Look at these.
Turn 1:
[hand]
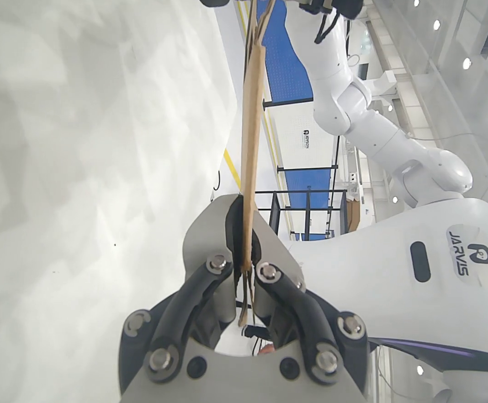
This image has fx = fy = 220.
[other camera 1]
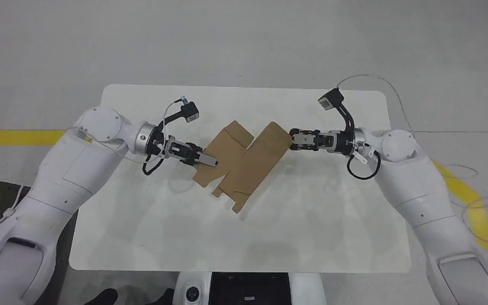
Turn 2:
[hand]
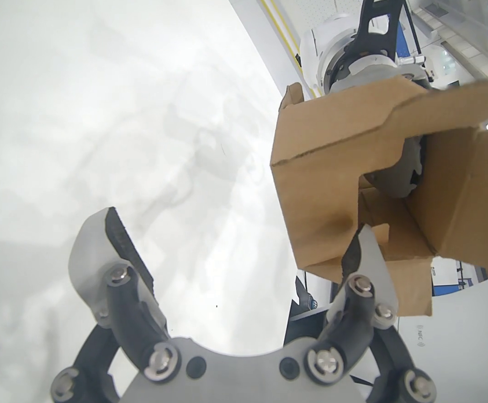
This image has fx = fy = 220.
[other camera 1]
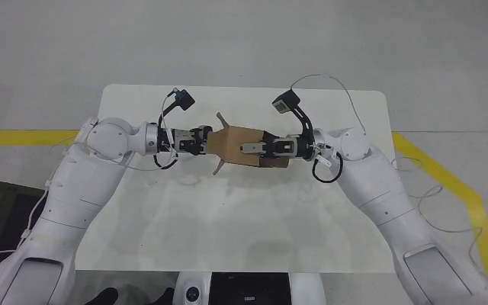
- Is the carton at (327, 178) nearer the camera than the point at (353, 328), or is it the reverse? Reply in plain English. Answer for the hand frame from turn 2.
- The point at (353, 328) is the nearer one.
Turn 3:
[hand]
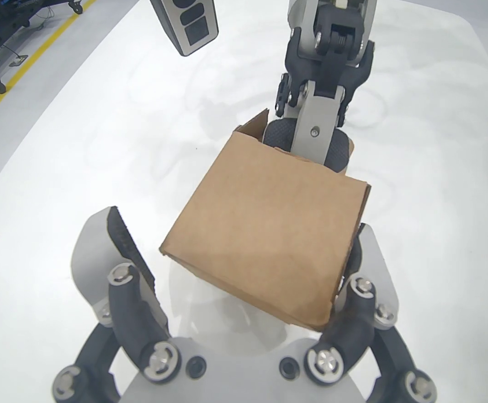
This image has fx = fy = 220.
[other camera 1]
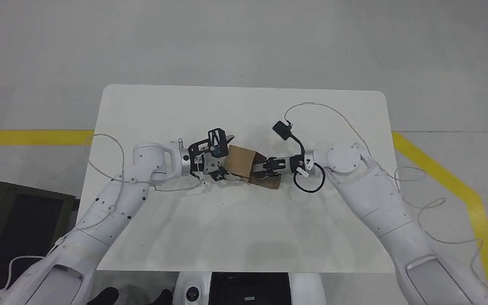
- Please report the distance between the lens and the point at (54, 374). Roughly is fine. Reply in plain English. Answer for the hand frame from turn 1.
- I'd say 172 millimetres.
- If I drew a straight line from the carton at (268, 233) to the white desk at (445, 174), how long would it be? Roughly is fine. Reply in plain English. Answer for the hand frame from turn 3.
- Approximately 227 millimetres.
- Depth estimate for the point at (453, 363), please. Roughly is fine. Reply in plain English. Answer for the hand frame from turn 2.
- I'd estimate 305 millimetres.
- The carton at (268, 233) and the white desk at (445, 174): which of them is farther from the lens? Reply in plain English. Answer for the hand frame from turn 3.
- The white desk, it's more distant.
